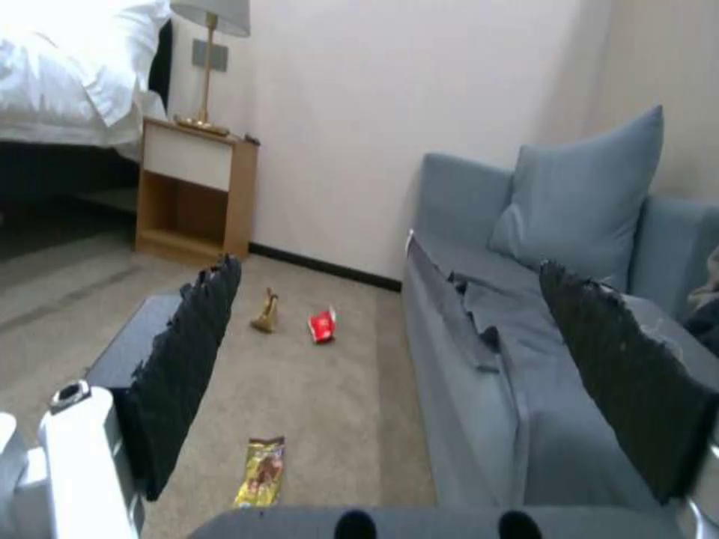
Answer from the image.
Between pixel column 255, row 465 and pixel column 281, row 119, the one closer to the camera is pixel column 255, row 465.
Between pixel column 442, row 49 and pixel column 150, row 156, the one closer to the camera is pixel column 150, row 156.
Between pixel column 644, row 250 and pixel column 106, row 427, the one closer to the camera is pixel column 106, row 427.
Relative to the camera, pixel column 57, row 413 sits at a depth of 6.4 centimeters.
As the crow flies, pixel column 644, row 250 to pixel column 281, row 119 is 156.9 centimeters.
